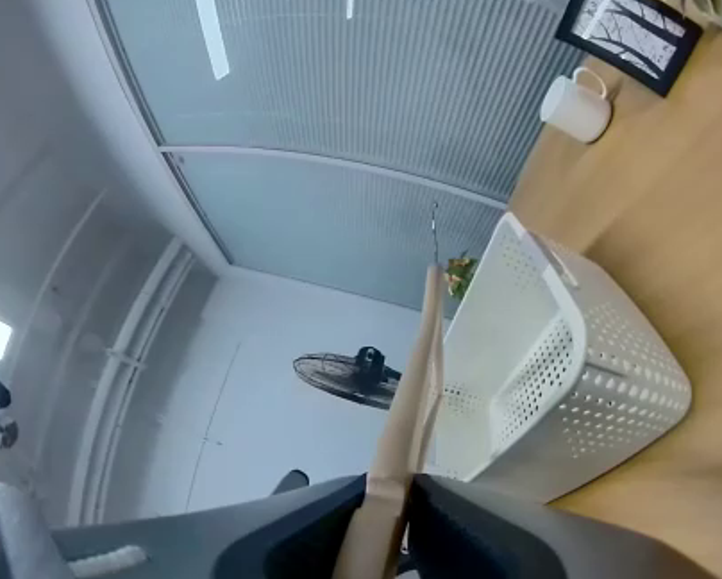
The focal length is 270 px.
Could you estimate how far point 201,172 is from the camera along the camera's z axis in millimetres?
1336

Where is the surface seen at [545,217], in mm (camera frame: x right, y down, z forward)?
(344, -153, 449)

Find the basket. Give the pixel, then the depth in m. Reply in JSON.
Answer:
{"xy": [585, 369], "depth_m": 0.105}

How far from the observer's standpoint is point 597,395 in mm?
107

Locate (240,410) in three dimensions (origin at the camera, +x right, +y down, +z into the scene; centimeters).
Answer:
(-89.9, 83.1, 177.9)

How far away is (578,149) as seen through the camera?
0.373 meters

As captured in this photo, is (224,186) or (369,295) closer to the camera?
(224,186)

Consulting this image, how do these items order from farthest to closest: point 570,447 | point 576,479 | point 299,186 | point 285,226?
point 285,226 → point 299,186 → point 576,479 → point 570,447

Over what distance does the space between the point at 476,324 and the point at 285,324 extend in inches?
72.13

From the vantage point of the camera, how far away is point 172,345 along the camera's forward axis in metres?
2.099

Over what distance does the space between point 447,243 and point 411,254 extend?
21.6cm

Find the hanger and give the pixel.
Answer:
[415,386]

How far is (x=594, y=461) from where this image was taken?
13.7 cm

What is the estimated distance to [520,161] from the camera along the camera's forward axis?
82.1 centimetres

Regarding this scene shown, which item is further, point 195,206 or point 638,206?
point 195,206

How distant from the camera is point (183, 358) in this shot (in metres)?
2.030

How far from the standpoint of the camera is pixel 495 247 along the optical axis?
0.307 metres

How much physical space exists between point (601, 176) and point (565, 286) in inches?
12.10

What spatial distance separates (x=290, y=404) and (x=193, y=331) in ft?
3.562
